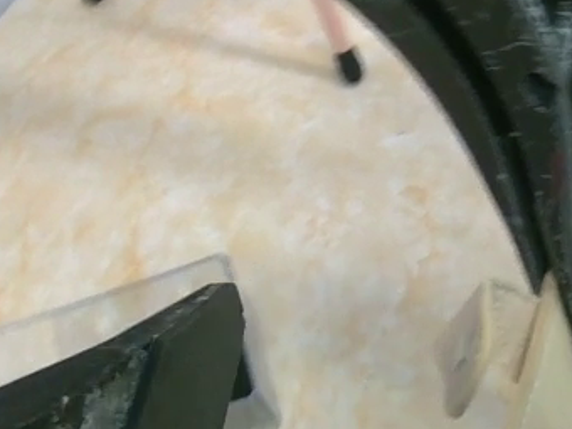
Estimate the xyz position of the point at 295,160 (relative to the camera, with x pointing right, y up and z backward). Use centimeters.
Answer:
(0.9, 4.0, -55.8)

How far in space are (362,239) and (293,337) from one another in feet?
0.272

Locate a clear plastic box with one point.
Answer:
[58, 332]

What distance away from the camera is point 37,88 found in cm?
66.1

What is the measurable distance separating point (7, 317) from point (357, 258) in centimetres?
24.1

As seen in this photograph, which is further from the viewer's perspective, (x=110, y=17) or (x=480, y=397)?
(x=110, y=17)

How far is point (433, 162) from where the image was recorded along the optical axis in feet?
1.732

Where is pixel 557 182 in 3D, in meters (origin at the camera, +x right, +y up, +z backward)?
(0.062, 0.007, -0.158)

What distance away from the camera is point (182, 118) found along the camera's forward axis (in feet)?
1.990

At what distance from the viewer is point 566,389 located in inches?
6.73

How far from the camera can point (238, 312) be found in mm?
155

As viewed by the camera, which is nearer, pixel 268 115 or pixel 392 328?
pixel 392 328

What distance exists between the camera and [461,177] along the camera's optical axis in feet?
1.689

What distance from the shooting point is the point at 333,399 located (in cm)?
44.9

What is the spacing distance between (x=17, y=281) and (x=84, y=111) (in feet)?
0.510

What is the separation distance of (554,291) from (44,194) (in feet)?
1.602

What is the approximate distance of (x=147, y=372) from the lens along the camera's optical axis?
10.9 cm
